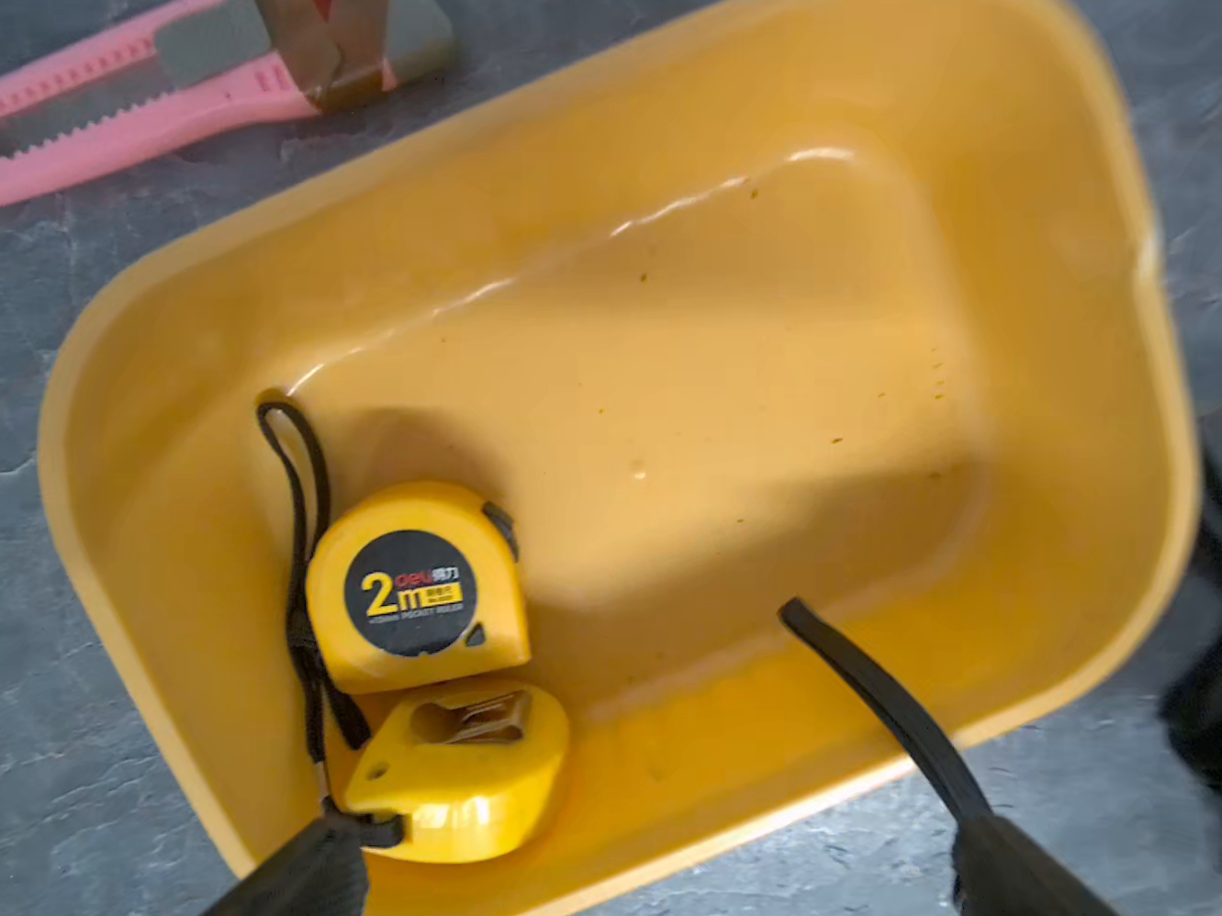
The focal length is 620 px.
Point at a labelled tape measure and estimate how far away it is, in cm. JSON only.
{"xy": [416, 586], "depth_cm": 17.7}
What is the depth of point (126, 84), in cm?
16.8
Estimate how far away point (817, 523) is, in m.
0.21
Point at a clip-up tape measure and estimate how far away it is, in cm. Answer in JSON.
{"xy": [463, 785], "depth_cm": 15.6}
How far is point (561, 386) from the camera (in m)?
0.20
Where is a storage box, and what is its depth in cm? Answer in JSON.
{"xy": [711, 404], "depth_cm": 20.1}
